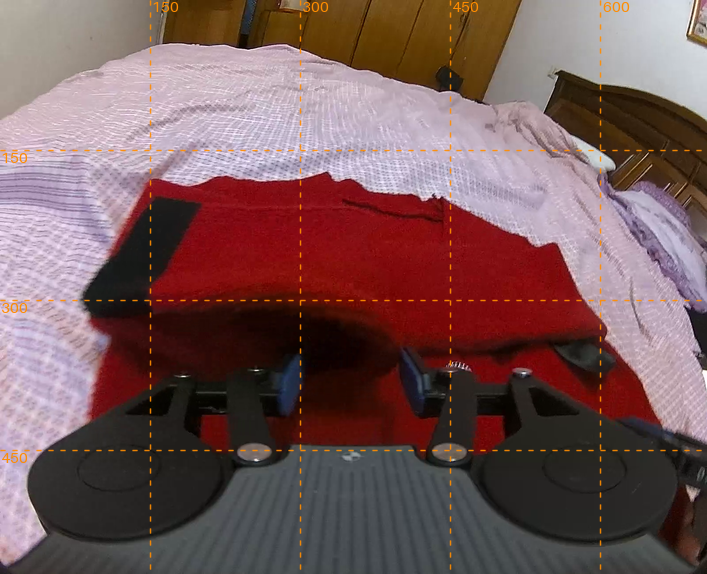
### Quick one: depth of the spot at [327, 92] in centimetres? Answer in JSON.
{"estimate_cm": 71.2}

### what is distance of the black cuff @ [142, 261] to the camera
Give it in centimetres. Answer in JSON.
{"estimate_cm": 15.3}

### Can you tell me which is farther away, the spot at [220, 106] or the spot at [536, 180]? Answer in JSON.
{"estimate": "spot at [536, 180]"}

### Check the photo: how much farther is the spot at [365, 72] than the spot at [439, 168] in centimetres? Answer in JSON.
{"estimate_cm": 68.3}

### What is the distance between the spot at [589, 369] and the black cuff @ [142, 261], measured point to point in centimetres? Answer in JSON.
{"estimate_cm": 35.1}

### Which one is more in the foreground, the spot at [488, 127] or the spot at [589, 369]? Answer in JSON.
{"estimate": "spot at [589, 369]"}

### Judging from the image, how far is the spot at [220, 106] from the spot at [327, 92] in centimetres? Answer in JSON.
{"estimate_cm": 34.6}

